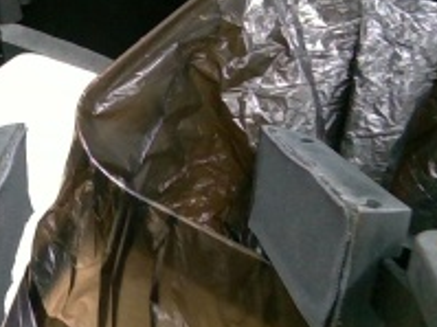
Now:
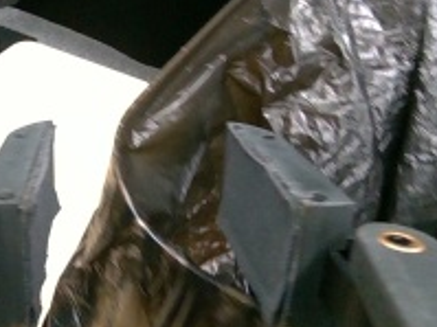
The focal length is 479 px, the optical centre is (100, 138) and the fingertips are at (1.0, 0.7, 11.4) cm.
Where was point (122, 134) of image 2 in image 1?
[84, 102]
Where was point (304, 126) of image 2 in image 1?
[257, 107]
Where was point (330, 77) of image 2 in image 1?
[279, 65]
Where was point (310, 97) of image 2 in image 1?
[262, 83]
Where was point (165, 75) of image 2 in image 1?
[125, 59]
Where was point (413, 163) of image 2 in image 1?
[354, 138]
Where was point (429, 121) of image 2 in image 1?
[365, 101]
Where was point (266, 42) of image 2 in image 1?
[223, 36]
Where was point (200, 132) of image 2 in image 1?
[158, 107]
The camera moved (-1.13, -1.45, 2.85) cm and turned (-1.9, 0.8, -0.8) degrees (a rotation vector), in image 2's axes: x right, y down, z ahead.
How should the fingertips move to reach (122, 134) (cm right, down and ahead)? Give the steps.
Same point in image 1: (84, 102)
Lens distortion: small
Without the rotation = (84, 102) rotated by (1.9, -0.8, 0.8) degrees = (78, 86)
Parallax in y = 86 - 134 = -48 px
Pixels from centre = 86 - 138 = -52 px
Depth = (focal length · move down - pixels from centre · move ahead) / parallax = (479 · (-1.45) - (-52) · 2.85) / (-48) = (-694.55 - (-148.2)) / (-48) = -546.35 / (-48) = 11.4 cm
Right of the camera = (x - centre x) · depth / focal length = (122 - 100) · 11.4 / 479 = 0.5 cm
Down from the camera = (y - centre y) · depth / focal length = (134 - 138) · 11.4 / 479 = -0.1 cm
From the fingertips = (right, down, depth) - fingertips = (0.5, -0.1, 11.4) - (1.0, 0.7, 11.4) = (-0.5, -0.8, 0.0) cm
Between the fingers? yes
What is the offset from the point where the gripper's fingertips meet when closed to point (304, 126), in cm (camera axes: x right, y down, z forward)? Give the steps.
Same point in image 1: (257, 107)
Lens distortion: small
Without the rotation = (257, 107) rotated by (1.9, -0.8, 0.8) degrees = (251, 93)
Parallax in x = 251 - 304 = -53 px
Pixels from centre = 251 - 100 = 151 px
Depth = (focal length · move right - pixels from centre · move ahead) / parallax = (479 · (-1.13) - 151 · 2.85) / (-53) = (-541.27 - 430.35) / (-53) = -971.62 / (-53) = 18.3 cm
Right of the camera = (x - centre x) · depth / focal length = (304 - 100) · 18.3 / 479 = 7.8 cm
Down from the camera = (y - centre y) · depth / focal length = (126 - 138) · 18.3 / 479 = -0.5 cm
From the fingertips = (right, down, depth) - fingertips = (7.8, -0.5, 18.3) - (1.0, 0.7, 11.4) = (6.8, -1.2, 6.9) cm
Between the fingers? no
